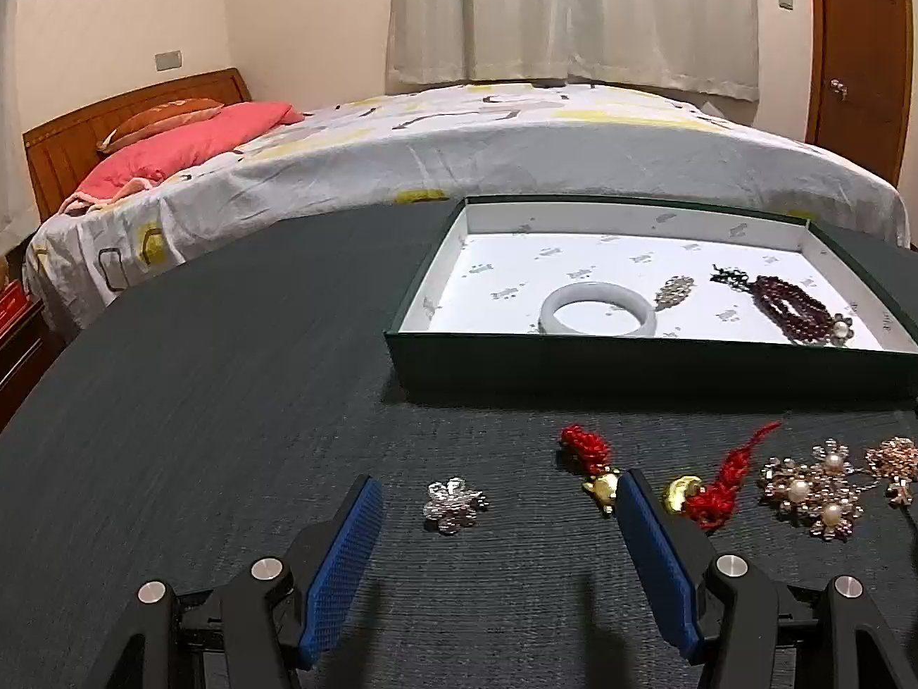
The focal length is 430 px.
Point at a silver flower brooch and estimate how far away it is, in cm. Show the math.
Pixel: (454, 505)
Edges: (423, 513), (486, 498)
Size in the image = sqrt((486 - 423)^2 + (513 - 498)^2) = 65 px
Actual size: about 2.5 cm
Distance = focal length * actual size / size in the image = 430 * 2.5 / 65 = 16.5 cm
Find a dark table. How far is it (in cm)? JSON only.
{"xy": [212, 394], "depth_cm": 22.5}
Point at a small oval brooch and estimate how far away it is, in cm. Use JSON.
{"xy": [675, 290], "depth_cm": 27.2}
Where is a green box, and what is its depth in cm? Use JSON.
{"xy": [656, 370], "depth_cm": 18.9}
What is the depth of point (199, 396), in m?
0.225
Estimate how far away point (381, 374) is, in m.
0.230
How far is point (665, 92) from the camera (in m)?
1.505
